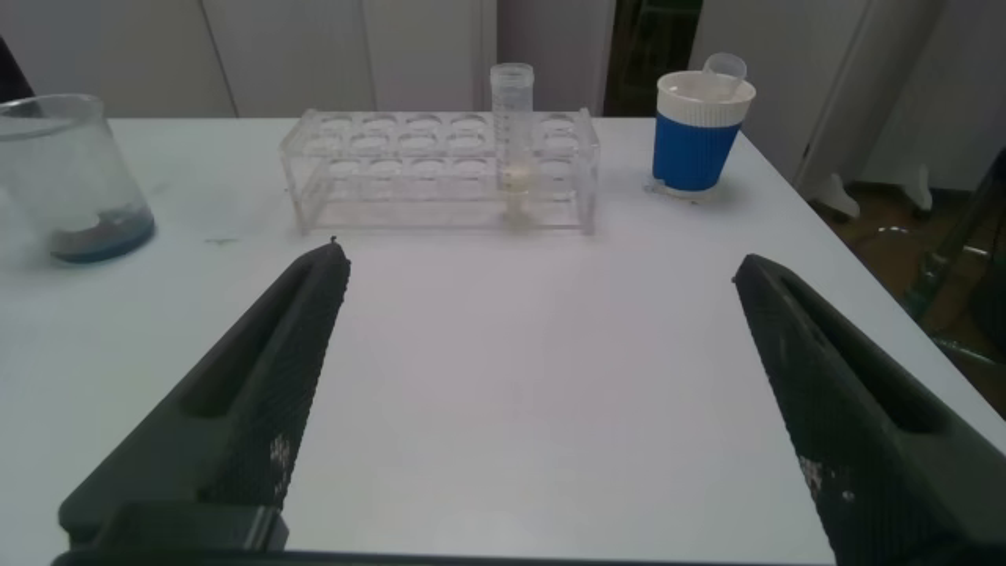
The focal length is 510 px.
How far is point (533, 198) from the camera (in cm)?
41.1
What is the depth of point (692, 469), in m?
0.251
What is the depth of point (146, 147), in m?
0.545
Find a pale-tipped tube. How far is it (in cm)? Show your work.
Pixel: (514, 134)
Edge pixels: (512, 63), (512, 225)
Apparent size = 225 − 63 = 162 px
Physical size ≈ 12.1 cm
Depth = focal length × physical size ÷ apparent size = 510 × 12.1 ÷ 162 = 38.1 cm
